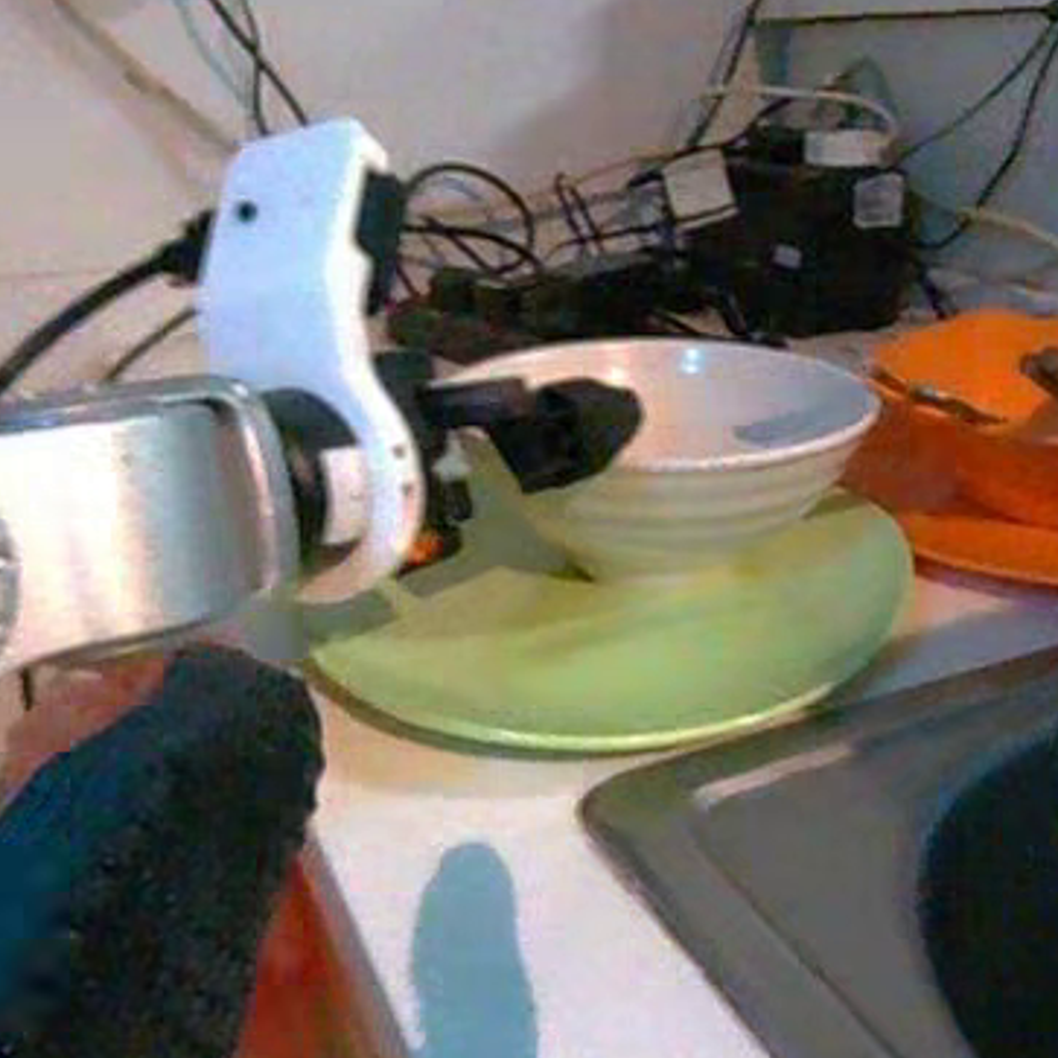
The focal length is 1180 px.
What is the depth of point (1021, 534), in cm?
46.7
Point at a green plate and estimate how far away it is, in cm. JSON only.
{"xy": [491, 648], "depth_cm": 39.4}
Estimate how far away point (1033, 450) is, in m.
0.431
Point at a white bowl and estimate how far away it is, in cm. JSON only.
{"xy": [718, 464], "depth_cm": 36.6}
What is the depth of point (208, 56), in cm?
75.6
